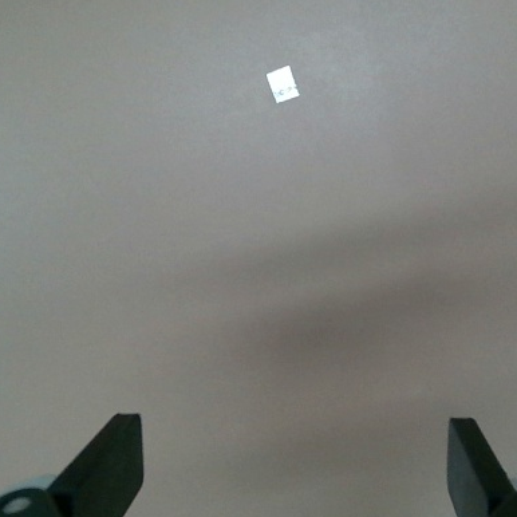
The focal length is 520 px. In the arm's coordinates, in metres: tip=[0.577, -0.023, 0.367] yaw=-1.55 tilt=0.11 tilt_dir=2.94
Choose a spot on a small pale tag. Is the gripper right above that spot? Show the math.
Small pale tag: at (283, 85)
Going straight down, the gripper lands at: (328, 220)
Offset right in the picture ≈ -0.040 m
Offset up in the picture ≈ 0.133 m
Picture right, in the arm's axes = (cos(yaw), sin(yaw)) = (cos(-1.55), sin(-1.55)) = (0.021, -1.000)
Picture up, in the arm's axes = (-sin(yaw), cos(yaw)) = (1.000, 0.021)
Move = offset right × picture right + offset up × picture up = -0.040 × (0.021, -1.000) + 0.133 × (1.000, 0.021) = (0.132, 0.043) m
Goal = tip + move = (0.577, -0.023) + (0.132, 0.043) = (0.709, 0.020) m
Distance to move = √(0.132² + 0.043²) = 0.139 m
Lined up (within 0.02 m)? 0.139 ≥ 0.02, so no
